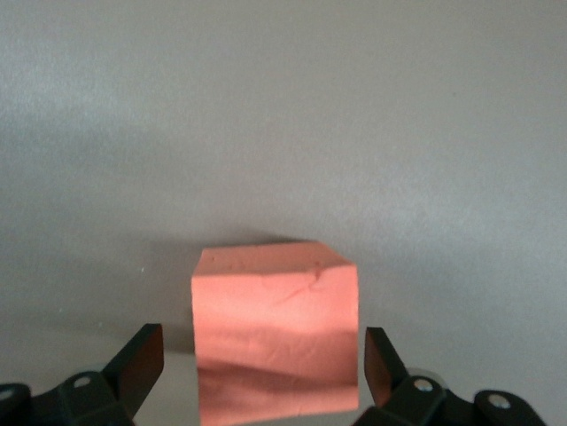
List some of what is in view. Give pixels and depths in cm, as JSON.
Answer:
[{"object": "orange block", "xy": [276, 333], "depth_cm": 12.7}]

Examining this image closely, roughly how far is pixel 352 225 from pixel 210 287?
9.3 cm

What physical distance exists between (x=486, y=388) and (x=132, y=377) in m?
0.204

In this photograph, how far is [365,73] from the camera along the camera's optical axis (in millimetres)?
181

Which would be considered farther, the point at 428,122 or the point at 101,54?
the point at 428,122

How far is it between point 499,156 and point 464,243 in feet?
0.176

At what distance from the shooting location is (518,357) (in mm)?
211

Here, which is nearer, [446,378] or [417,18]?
[417,18]

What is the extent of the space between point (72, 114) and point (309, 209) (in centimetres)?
12.5

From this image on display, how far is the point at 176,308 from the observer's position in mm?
178

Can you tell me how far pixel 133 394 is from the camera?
12.1cm

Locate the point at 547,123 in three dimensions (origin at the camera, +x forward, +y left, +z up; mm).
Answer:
(198, -152, 54)

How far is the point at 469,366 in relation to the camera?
0.677ft

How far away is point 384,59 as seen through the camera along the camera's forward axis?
181 millimetres

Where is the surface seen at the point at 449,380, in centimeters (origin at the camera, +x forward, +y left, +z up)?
(20.5, -9.8, -9.8)

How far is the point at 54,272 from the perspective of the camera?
168 mm

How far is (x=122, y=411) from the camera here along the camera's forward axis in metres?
0.084

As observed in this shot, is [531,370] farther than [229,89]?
Yes
